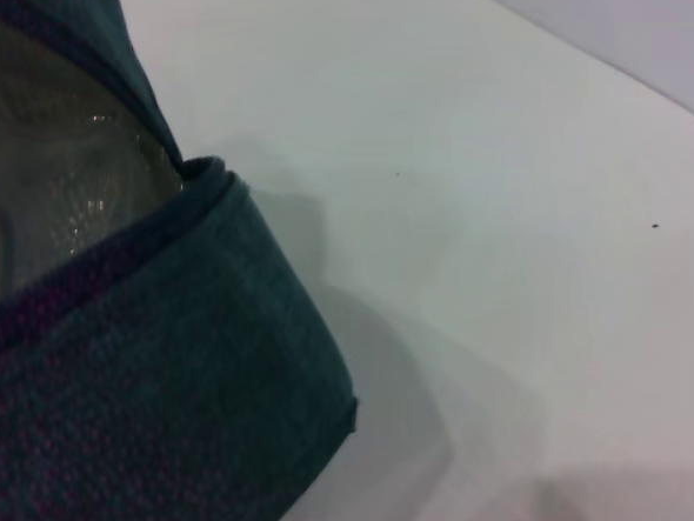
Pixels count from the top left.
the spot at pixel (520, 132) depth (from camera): 337 mm
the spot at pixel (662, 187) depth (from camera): 310 mm
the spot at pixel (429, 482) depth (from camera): 241 mm
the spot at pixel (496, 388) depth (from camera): 260 mm
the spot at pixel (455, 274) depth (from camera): 291 mm
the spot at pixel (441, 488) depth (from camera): 239 mm
